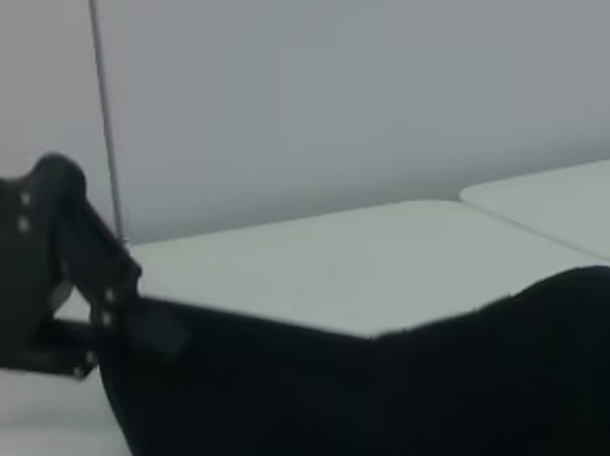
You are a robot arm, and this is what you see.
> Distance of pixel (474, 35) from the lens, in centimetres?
84.5 centimetres.
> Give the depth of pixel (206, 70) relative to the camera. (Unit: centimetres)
77.9 centimetres.
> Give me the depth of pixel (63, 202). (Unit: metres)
0.485 metres.
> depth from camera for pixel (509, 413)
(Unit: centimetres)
48.6 centimetres.
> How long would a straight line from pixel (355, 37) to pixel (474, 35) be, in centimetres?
8.5 centimetres.
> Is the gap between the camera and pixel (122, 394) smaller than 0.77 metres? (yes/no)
Yes.
